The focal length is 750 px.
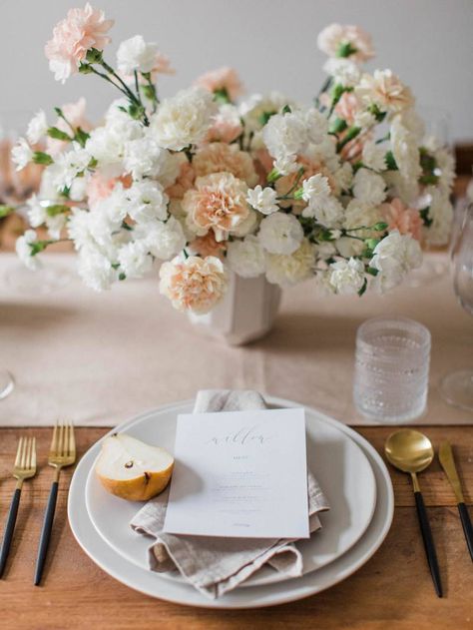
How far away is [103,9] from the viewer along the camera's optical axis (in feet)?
3.08

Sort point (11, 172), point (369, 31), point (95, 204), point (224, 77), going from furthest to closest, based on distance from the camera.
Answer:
1. point (369, 31)
2. point (11, 172)
3. point (224, 77)
4. point (95, 204)

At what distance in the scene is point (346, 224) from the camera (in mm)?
1009

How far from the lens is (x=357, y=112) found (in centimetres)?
106

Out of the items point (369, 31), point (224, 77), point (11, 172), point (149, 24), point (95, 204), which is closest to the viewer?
point (95, 204)

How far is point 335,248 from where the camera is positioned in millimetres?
1026

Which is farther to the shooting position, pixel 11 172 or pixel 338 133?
pixel 11 172

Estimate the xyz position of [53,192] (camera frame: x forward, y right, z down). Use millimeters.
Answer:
(1146, -282, -189)

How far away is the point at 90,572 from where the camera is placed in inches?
30.8

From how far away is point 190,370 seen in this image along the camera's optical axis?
115 cm

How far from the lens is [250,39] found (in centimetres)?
222

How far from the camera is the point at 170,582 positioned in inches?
28.8

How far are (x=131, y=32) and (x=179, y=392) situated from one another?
2.00 ft

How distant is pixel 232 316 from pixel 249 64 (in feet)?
4.44

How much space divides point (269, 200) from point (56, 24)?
34 cm

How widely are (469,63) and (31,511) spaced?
1.99 m

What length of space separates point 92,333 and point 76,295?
14 cm

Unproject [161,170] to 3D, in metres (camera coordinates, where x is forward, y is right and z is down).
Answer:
(0.97, -0.10, -0.19)

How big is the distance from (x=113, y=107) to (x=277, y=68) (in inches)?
54.3

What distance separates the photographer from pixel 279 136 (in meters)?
0.93

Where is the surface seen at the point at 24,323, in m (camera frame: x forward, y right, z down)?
(1.28, -0.36, 0.02)

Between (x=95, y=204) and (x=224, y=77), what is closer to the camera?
(x=95, y=204)

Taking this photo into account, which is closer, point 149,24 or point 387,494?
point 387,494
